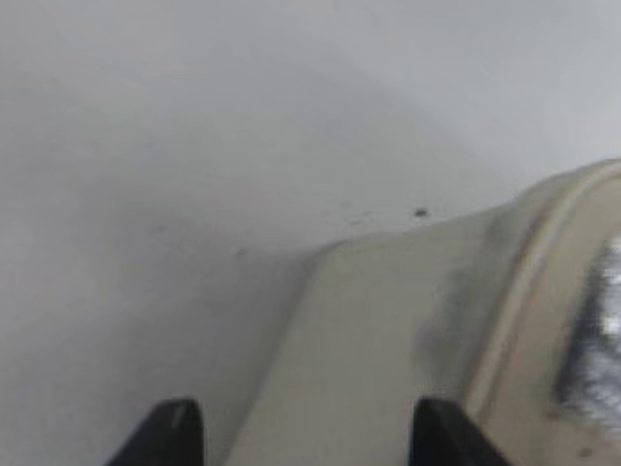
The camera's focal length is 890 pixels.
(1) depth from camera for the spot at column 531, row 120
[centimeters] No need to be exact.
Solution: roughly 33 cm
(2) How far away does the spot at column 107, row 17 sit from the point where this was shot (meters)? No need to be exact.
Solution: roughly 0.30 m
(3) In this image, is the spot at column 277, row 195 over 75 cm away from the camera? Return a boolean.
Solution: false
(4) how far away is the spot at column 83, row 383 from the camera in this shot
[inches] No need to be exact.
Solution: roughly 11 in
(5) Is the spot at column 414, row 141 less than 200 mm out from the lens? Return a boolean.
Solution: false
